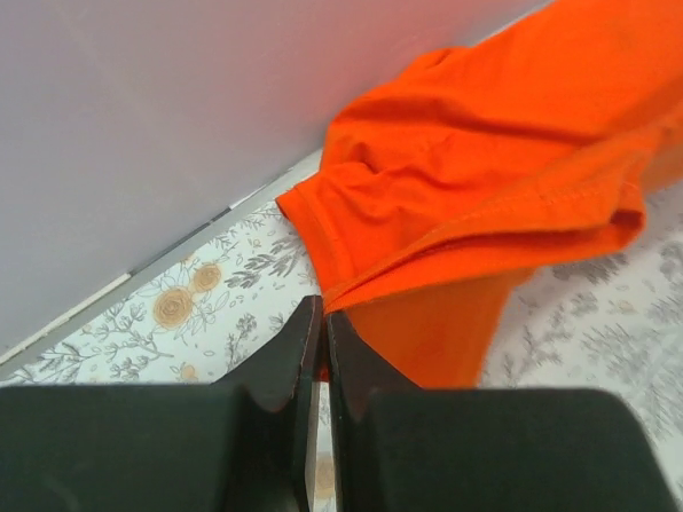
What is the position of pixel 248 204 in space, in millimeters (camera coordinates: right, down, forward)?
(-94, -52, 448)

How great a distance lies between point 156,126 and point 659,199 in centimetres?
40.6

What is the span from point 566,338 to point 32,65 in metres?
0.406

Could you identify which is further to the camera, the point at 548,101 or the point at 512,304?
the point at 548,101

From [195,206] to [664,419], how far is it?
412 mm

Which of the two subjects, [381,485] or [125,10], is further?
[125,10]

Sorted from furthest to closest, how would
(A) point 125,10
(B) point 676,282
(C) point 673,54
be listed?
(C) point 673,54 → (B) point 676,282 → (A) point 125,10

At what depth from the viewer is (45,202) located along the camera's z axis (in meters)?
0.343

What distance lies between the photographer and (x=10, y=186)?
319mm

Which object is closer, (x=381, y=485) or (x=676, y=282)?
(x=381, y=485)

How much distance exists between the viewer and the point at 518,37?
457 millimetres

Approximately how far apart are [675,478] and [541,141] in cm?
26.7

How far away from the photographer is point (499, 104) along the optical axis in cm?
41.7

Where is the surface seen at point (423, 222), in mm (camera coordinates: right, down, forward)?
(66, -27, 364)

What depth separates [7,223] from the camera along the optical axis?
33.8 cm

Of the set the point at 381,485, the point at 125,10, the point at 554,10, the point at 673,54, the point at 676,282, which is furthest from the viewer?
the point at 554,10

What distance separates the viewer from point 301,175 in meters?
0.450

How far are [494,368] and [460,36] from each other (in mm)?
339

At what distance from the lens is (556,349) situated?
0.332 metres

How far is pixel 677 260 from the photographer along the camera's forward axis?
0.343 m

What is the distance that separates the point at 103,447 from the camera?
0.030 m

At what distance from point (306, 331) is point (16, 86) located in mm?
287

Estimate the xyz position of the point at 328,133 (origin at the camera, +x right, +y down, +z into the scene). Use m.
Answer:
(-0.013, -0.120, 0.439)
